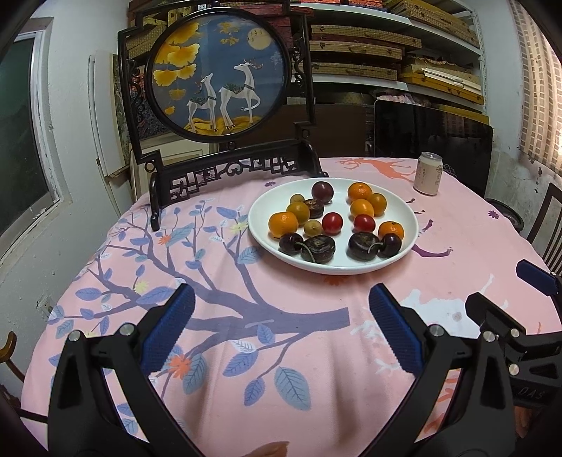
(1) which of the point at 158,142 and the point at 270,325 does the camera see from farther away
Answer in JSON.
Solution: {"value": "point at 158,142"}
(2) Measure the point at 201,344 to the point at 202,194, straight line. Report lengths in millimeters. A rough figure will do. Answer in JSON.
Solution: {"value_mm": 346}
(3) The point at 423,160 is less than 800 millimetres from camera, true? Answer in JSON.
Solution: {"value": true}
